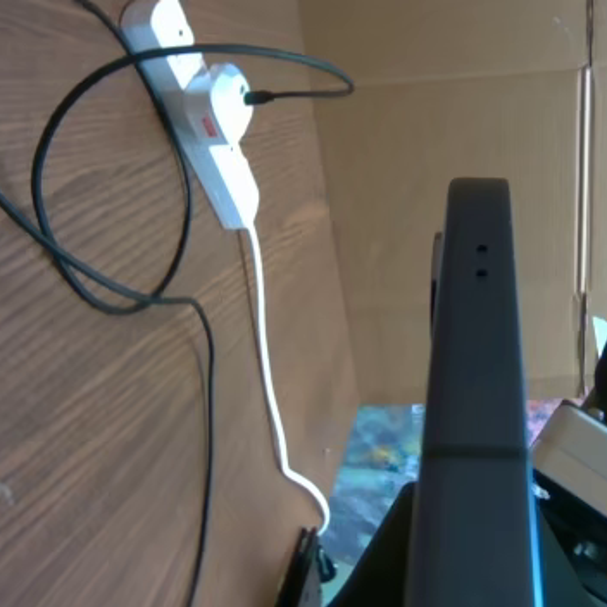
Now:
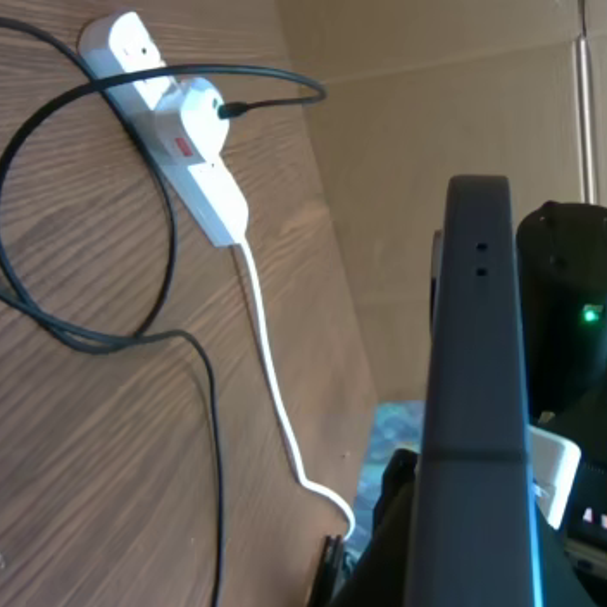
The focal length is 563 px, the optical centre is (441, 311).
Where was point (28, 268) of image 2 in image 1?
[58, 223]
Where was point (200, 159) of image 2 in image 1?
[223, 141]
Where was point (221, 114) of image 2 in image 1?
[247, 100]
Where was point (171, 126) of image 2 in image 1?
[200, 106]
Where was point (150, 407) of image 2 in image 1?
[154, 373]
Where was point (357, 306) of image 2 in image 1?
[348, 307]
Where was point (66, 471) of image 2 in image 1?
[74, 422]
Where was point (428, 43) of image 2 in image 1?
[441, 59]
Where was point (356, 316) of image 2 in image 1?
[346, 317]
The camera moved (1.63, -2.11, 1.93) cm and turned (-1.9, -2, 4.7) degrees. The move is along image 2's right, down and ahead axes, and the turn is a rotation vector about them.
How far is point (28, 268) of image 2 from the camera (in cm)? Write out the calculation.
Match in image 1: (58, 223)
Lens distortion: small
Without the rotation = (58, 223) rotated by (1.9, 2, -4.7) degrees = (78, 236)
Parallax in x = 78 - 28 = 50 px
Pixels from centre = 78 - 441 = -363 px
Depth = (focal length * move right - pixels from centre * move ahead) / parallax = (563 * 1.63 - (-363) * 1.93) / 50 = (917.69 - (-700.59)) / 50 = 1618.28 / 50 = 32.4 cm
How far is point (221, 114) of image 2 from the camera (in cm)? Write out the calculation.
Match in image 1: (247, 100)
Lens distortion: small
Without the rotation = (247, 100) rotated by (1.9, 2, -4.7) degrees = (249, 97)
Parallax in x = 249 - 221 = 28 px
Pixels from centre = 249 - 441 = -192 px
Depth = (focal length * move right - pixels from centre * move ahead) / parallax = (563 * 1.63 - (-192) * 1.93) / 28 = (917.69 - (-370.56)) / 28 = 1288.25 / 28 = 46.0 cm
